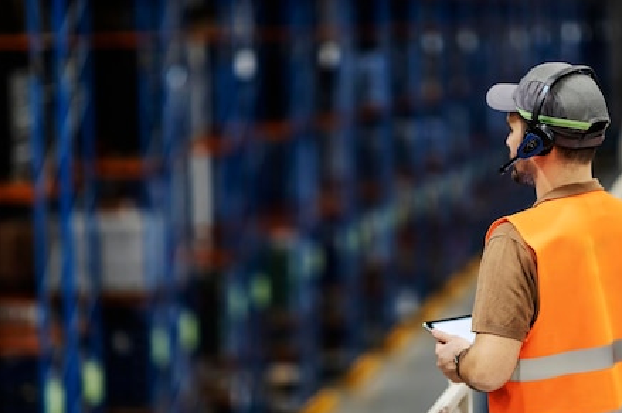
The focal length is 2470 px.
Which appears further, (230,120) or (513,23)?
(513,23)

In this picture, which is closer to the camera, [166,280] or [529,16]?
[166,280]

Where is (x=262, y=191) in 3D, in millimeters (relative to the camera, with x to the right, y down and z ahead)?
(-437, -135, 22402)

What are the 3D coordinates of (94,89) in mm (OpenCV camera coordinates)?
(-1487, -802, 16955)

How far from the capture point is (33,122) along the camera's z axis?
1395 centimetres

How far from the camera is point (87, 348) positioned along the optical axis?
16.4 metres

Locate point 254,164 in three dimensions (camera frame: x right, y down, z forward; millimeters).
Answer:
(-456, -336, 19853)

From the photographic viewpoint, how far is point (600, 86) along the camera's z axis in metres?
5.59

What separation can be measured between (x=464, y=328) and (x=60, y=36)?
883 centimetres

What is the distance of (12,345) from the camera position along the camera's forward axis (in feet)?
47.2

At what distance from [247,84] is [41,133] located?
512 cm

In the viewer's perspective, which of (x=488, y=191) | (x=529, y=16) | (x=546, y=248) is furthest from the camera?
(x=529, y=16)

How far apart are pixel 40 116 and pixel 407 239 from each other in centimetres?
1531

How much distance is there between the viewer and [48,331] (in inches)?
562

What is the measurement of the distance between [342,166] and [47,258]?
993 centimetres

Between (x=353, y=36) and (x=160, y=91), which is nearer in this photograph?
(x=160, y=91)

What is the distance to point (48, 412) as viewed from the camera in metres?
14.3

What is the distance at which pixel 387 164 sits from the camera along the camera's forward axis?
26893 millimetres

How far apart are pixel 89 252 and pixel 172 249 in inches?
28.7

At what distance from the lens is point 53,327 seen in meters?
15.3

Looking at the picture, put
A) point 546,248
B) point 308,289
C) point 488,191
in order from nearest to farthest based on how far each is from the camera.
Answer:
point 546,248 → point 308,289 → point 488,191

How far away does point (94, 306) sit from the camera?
53.3ft

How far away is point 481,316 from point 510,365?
121 mm
